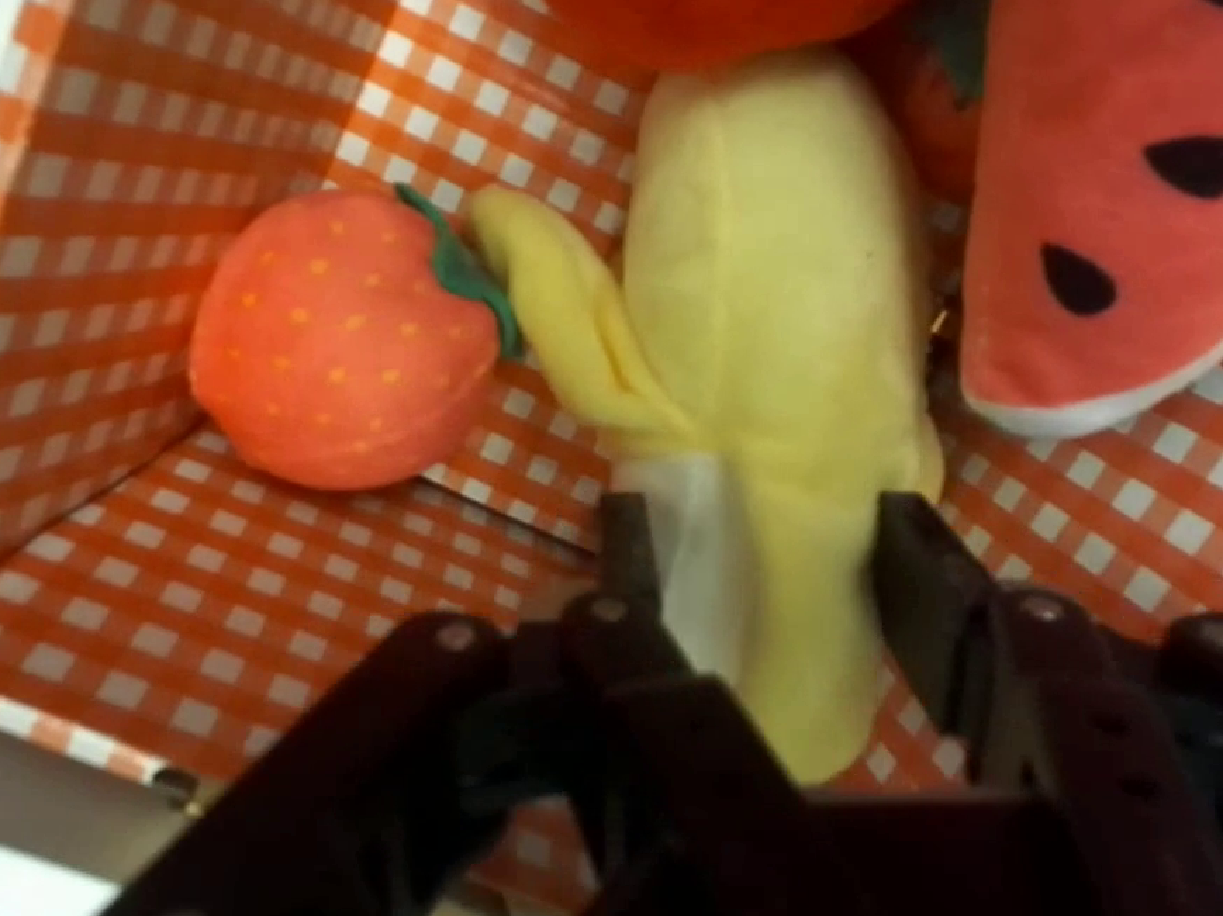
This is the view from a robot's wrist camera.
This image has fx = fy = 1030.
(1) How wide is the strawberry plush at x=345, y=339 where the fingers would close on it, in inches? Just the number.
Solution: 2.1
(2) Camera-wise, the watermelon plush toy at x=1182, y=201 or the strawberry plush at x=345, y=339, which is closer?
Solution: watermelon plush toy
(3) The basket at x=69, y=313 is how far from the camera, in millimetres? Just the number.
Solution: 138
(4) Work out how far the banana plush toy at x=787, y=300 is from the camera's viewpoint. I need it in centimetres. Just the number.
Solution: 16.6
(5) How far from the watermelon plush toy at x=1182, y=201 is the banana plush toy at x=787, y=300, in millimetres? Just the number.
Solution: 56
